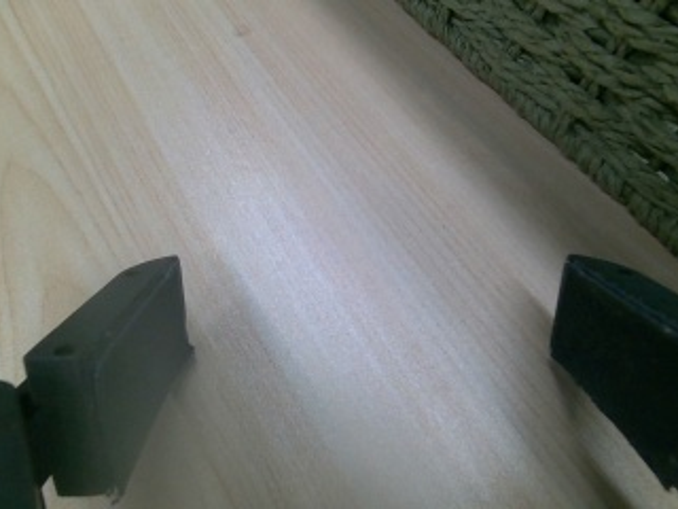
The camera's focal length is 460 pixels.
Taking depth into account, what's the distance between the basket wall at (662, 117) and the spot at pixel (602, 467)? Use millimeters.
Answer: 73 mm
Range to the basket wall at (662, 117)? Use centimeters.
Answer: 9.8 cm
